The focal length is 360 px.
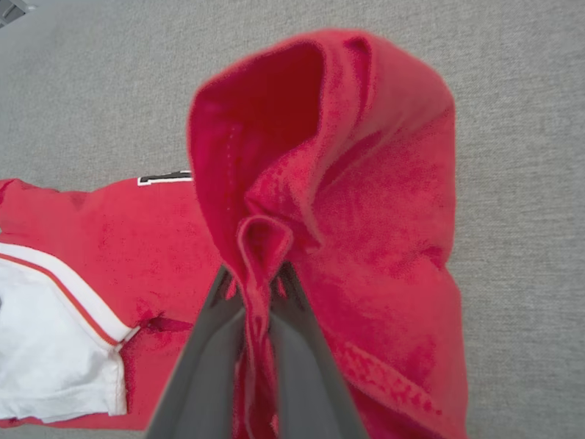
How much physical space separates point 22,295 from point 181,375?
236mm

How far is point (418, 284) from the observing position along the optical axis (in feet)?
0.483

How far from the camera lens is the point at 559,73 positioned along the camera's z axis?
6.96 inches

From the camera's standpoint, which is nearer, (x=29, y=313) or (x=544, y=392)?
(x=544, y=392)

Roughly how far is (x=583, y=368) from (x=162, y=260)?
0.199 m

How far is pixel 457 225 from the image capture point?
0.174 meters

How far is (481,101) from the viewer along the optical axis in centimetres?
18.4

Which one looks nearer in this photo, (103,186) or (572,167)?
(572,167)

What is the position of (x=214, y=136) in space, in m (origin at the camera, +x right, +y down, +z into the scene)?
(-0.020, -0.022, 0.092)

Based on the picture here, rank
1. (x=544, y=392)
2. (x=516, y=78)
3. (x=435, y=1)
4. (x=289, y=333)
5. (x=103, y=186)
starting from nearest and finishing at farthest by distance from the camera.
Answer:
(x=289, y=333), (x=544, y=392), (x=516, y=78), (x=435, y=1), (x=103, y=186)

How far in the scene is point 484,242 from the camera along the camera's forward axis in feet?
0.557

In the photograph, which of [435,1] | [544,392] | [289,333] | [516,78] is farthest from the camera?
[435,1]

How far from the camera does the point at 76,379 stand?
20.1 centimetres

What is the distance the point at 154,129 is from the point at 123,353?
0.502ft

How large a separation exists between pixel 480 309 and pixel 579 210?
0.185 ft

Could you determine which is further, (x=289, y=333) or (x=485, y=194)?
(x=485, y=194)

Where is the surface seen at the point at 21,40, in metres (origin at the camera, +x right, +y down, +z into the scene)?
(-0.326, -0.217, 0.387)

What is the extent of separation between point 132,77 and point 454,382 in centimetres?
29.1

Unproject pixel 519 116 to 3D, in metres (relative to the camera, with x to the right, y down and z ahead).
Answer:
(0.103, -0.047, 0.177)

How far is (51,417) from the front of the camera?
212 millimetres

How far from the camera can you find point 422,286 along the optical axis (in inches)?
5.80

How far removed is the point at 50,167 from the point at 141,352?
0.188 meters

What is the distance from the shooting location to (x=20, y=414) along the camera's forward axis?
0.709 ft
